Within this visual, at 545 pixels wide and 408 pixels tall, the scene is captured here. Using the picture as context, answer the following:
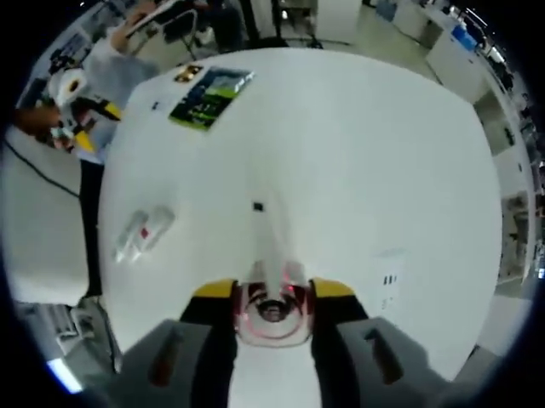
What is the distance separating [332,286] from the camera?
3.44 inches

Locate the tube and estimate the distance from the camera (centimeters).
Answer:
(266, 246), 23.4 centimeters

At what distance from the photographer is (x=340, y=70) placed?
0.912ft

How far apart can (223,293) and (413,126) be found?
1.317 feet

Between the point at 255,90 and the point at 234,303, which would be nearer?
the point at 234,303

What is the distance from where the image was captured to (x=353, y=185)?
0.785 feet

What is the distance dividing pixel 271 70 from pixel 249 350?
50.5 cm

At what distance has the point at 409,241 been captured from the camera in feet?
0.719

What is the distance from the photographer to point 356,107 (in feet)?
0.854

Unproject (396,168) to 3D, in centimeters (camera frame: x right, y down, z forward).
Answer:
(20.2, -5.5, 23.9)

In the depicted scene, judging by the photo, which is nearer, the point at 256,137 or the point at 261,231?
the point at 261,231

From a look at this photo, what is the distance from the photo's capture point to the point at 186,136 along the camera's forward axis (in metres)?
0.271

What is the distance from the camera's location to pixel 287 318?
79 mm

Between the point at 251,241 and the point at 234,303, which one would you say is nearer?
the point at 234,303

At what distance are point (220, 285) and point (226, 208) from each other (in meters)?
0.164

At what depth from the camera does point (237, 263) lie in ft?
0.763

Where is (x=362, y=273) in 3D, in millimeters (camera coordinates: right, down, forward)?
(128, 103, 218)

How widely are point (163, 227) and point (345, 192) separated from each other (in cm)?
27.1
